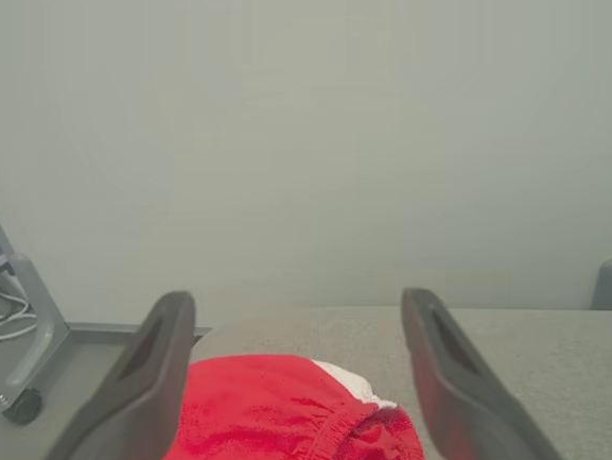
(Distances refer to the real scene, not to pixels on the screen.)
Point (429,318) and point (208,188) sit about 685 mm from each other.
Looking through the camera, point (66,236) is about 866 mm away.
From the lens, point (159,443) is about 83 mm away.
Between point (429,318) and point (147,126), the one more in the foreground is point (429,318).
